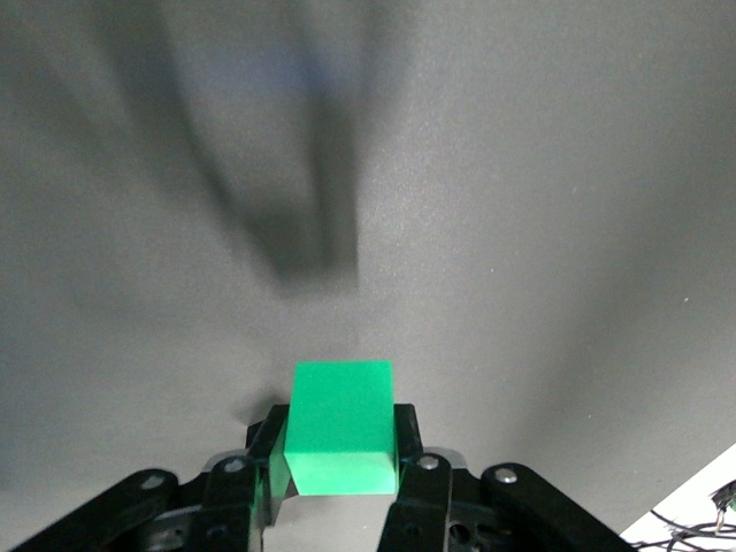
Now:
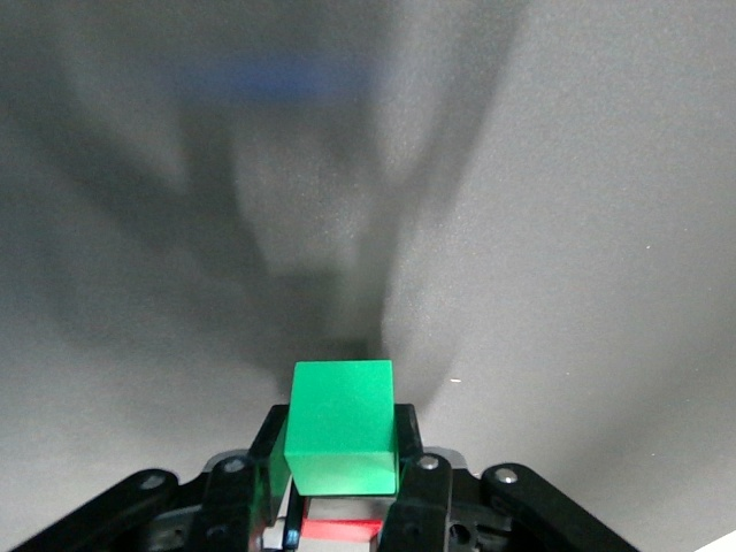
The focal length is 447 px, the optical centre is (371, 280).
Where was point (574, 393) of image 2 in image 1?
[487, 382]
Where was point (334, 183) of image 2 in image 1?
[221, 274]
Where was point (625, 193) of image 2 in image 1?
[448, 240]
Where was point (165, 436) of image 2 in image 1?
[170, 459]
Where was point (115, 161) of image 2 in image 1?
[65, 289]
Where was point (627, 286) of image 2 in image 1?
[487, 300]
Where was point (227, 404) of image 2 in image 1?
[208, 430]
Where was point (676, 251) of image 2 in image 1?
[514, 269]
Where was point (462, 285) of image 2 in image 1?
[351, 322]
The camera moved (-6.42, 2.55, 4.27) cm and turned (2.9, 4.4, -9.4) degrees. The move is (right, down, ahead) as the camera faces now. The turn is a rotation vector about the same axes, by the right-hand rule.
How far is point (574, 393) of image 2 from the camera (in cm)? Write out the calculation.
Same point in image 1: (487, 382)
Lens distortion: small
With the camera's turn undone = (487, 382) rotated by (-2.9, -4.4, 9.4) degrees = (433, 419)
Shift in x = 433 - 574 = -141 px
Pixels from centre = 433 - 371 = 62 px
Depth = (focal length · move right - pixels from centre · move ahead) / shift = (447 · (-6.42) - 62 · 4.27) / (-141) = (-2869.74 - 264.74) / (-141) = -3134.48 / (-141) = 22.2 cm
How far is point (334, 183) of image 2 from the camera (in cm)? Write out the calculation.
Same point in image 1: (221, 274)
Lens distortion: small
With the camera's turn undone = (221, 274) rotated by (-2.9, -4.4, 9.4) degrees = (183, 269)
Shift in x = 183 - 334 = -151 px
Pixels from centre = 183 - 371 = -188 px
Depth = (focal length · move right - pixels from centre · move ahead) / shift = (447 · (-6.42) - (-188) · 4.27) / (-151) = (-2869.74 - (-802.76)) / (-151) = -2066.98 / (-151) = 13.7 cm
